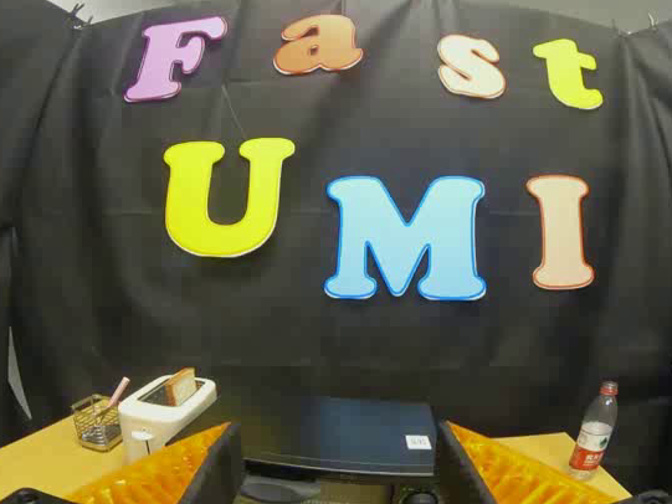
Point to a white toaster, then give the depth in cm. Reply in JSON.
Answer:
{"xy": [164, 411], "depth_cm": 53.4}

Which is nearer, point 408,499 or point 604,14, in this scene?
point 408,499

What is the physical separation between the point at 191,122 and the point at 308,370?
2.390 ft

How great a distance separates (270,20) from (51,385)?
126.5 centimetres

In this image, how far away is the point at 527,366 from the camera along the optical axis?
2.828ft

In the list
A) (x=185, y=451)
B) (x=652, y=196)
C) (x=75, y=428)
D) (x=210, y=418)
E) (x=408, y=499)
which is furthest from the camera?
(x=652, y=196)

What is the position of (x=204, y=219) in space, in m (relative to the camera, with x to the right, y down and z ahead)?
(-0.300, -0.088, 0.893)

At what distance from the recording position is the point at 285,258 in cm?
89.4

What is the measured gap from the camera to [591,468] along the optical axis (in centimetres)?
52.2

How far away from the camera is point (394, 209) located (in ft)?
2.965

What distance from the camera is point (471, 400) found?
2.815ft

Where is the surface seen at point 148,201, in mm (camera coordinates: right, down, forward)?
(-445, -141, 890)

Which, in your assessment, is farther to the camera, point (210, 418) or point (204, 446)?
point (210, 418)

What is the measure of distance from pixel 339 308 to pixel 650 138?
99.0 cm

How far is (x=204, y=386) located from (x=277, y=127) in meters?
0.664

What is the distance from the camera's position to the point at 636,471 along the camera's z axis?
0.679 meters

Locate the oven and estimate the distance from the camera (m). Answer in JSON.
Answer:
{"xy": [336, 479], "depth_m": 0.368}

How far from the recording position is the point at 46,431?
59.5cm

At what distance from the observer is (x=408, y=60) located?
0.927m

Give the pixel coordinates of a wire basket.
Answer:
(96, 421)

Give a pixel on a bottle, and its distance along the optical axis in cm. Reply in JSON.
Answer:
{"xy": [594, 431], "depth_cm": 53.0}
